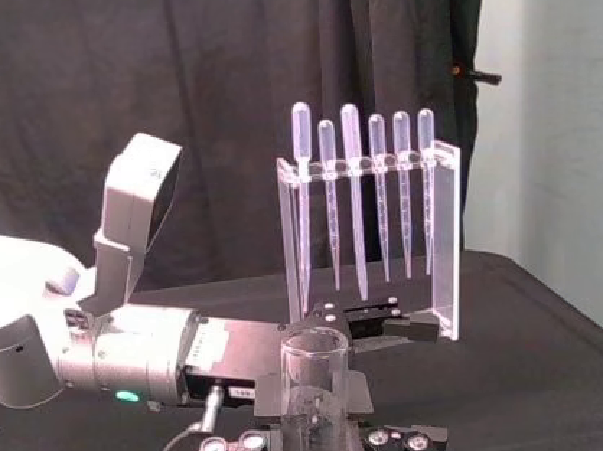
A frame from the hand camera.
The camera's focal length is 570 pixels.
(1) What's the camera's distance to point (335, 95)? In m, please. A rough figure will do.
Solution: Estimated at 0.97 m.
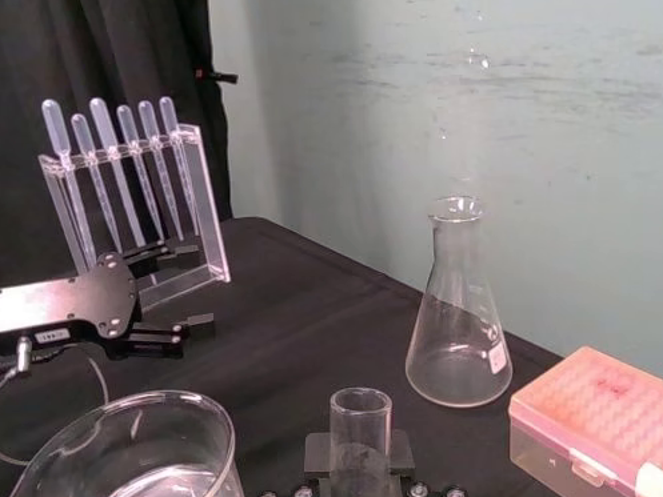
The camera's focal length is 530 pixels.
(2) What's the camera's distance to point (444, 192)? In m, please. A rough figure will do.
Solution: Estimated at 0.88 m.
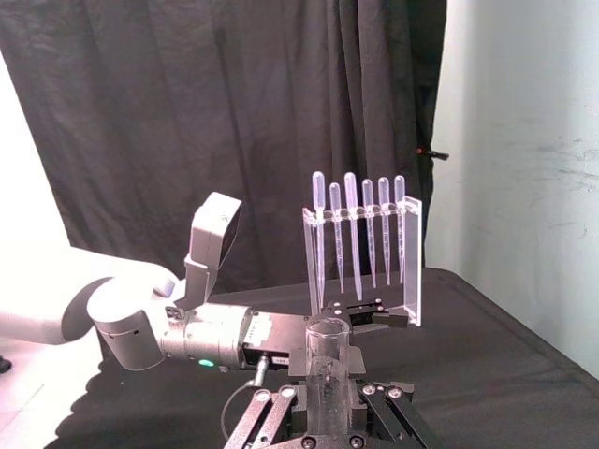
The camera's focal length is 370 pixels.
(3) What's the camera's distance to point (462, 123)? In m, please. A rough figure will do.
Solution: Estimated at 1.14 m.
